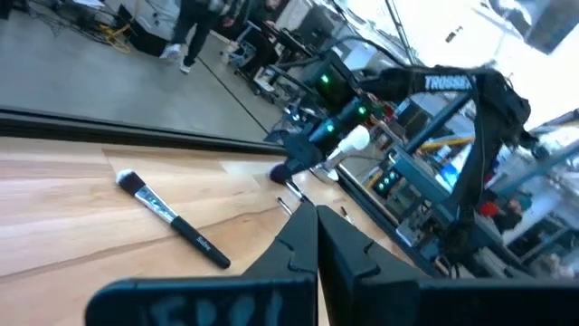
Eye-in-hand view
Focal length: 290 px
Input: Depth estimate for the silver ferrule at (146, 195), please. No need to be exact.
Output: approximately 255 millimetres
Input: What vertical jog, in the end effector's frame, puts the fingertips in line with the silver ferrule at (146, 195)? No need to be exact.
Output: down: 56 millimetres
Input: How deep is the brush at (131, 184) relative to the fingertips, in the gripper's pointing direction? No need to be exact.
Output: approximately 137 millimetres
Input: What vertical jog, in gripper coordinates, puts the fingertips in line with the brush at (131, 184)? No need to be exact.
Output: down: 47 millimetres
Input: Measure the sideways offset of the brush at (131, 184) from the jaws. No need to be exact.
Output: left: 151 millimetres
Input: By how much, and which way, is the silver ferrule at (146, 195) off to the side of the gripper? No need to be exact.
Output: left: 139 millimetres
